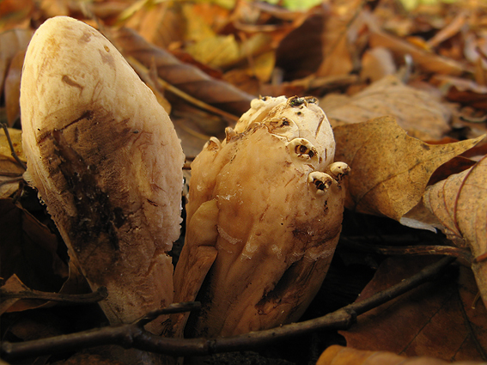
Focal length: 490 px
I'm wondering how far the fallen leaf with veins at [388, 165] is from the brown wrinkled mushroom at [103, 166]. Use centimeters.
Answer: Around 7.9 cm, point to point.
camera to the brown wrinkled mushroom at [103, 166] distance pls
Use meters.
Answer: The brown wrinkled mushroom at [103, 166] sits about 0.106 m away.
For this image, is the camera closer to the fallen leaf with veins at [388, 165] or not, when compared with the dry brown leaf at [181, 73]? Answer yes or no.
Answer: Yes.
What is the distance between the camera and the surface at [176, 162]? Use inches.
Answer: Estimated at 4.6 in.
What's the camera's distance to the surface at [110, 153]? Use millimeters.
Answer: I'd estimate 106 mm.
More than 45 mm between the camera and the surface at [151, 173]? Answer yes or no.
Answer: Yes.
